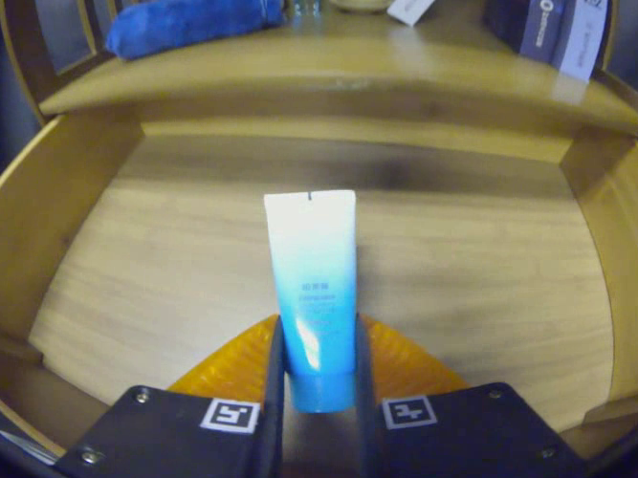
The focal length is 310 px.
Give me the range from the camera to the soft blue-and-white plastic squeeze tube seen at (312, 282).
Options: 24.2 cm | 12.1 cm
12.1 cm
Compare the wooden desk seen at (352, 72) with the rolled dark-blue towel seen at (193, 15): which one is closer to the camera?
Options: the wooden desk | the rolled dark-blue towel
the wooden desk
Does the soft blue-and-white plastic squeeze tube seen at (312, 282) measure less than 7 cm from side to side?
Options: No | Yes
Yes
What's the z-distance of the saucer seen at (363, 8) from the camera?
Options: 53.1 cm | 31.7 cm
31.7 cm
